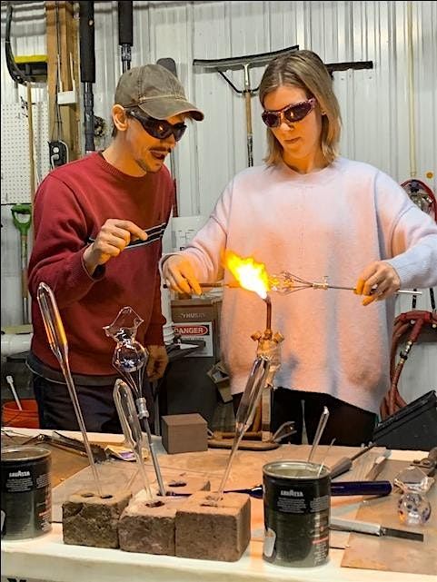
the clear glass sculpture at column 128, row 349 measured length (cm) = 17
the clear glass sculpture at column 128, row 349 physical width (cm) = 6
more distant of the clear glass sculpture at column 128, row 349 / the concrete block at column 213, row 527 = clear glass sculpture
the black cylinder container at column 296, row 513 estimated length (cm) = 15
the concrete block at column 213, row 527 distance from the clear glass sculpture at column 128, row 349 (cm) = 53
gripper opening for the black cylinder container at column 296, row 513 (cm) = 9
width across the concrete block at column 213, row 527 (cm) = 11
